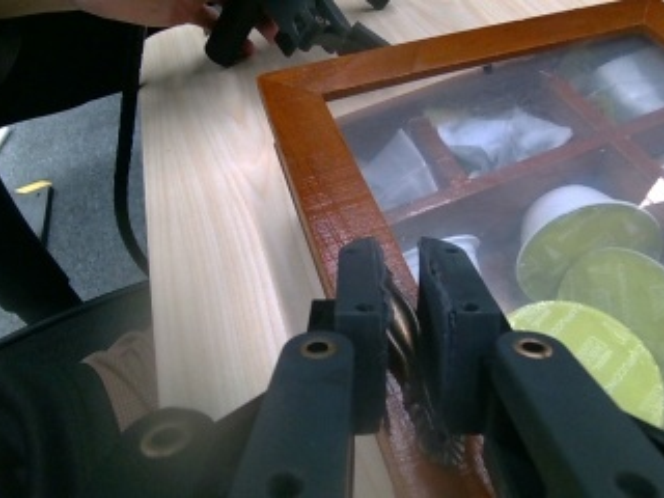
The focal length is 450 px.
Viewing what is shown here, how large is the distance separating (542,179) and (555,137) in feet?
0.08

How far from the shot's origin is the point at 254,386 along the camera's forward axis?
0.21 meters

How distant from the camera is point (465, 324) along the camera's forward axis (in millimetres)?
77

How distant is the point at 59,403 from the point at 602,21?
14.81 inches

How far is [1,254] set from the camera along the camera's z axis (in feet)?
1.28

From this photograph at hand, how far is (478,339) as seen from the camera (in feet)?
0.25

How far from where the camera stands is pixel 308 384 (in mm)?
64

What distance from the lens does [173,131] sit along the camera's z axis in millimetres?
331

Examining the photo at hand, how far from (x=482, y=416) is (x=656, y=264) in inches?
4.02

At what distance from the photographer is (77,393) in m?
0.29

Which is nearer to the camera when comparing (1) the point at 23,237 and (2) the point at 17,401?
(2) the point at 17,401

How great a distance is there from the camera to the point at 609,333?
142mm

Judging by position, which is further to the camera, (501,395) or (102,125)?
(102,125)

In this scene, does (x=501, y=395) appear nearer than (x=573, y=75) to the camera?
Yes

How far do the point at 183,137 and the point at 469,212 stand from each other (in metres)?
0.23

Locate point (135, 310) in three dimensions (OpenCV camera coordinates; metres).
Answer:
(-0.179, 0.056, 0.423)

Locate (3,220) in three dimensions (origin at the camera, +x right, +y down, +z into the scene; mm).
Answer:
(-264, -22, 375)
